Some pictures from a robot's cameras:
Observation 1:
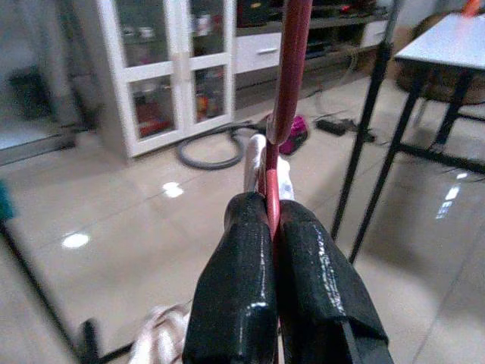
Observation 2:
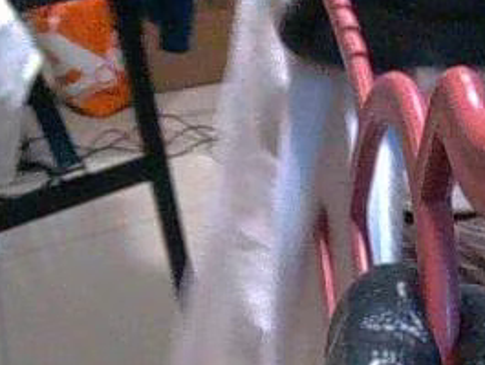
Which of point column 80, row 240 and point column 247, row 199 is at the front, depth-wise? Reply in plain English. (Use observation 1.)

Point column 247, row 199, it seems.

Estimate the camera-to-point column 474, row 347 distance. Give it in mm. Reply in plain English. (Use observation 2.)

69mm.

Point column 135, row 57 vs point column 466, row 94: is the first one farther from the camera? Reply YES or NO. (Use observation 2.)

YES

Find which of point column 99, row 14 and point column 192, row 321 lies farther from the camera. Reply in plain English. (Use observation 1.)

I'd go with point column 99, row 14.

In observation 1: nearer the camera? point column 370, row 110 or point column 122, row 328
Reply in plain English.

The closer one is point column 370, row 110.

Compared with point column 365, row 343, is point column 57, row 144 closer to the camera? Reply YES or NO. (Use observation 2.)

NO

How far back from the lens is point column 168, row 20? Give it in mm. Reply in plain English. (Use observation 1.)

It's 1321mm away.

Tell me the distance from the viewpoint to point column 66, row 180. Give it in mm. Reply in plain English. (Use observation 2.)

I'd say 867mm.

